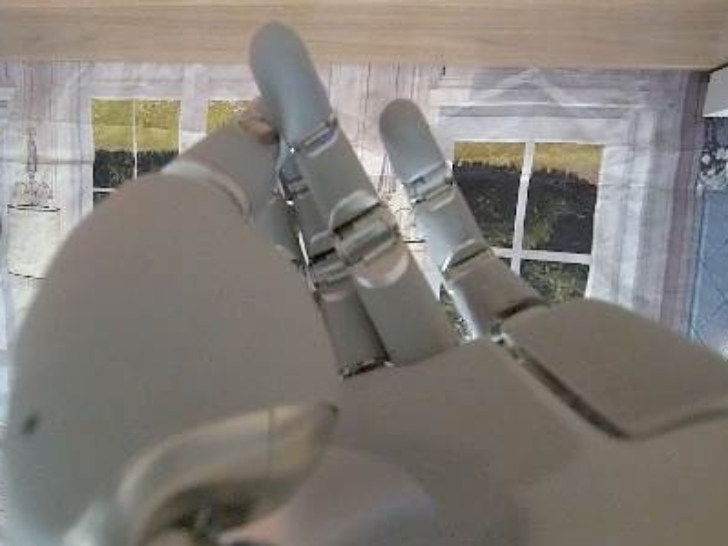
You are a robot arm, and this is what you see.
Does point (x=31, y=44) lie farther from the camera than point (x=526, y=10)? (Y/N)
Y
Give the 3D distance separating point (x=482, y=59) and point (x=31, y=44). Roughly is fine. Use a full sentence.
Taking depth into account, point (x=482, y=59) and point (x=31, y=44) are 23 inches apart.
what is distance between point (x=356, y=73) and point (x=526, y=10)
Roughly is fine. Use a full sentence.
The estimated distance from point (x=526, y=10) to point (x=356, y=73) is 8 inches.
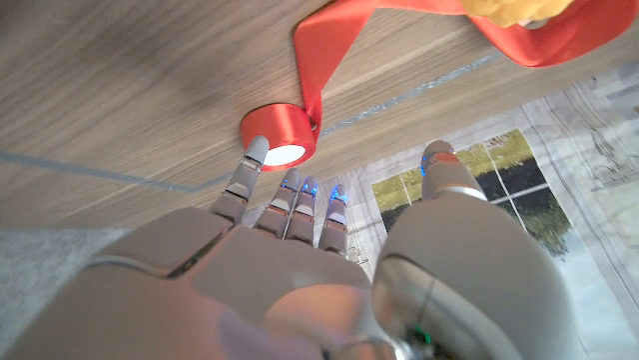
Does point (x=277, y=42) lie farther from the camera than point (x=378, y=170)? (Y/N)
N
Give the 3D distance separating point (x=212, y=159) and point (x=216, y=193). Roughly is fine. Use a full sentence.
Taking depth into account, point (x=212, y=159) and point (x=216, y=193) are 7 inches apart.
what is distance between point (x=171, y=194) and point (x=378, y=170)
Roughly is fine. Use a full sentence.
The estimated distance from point (x=378, y=170) to point (x=171, y=194) is 18 inches.
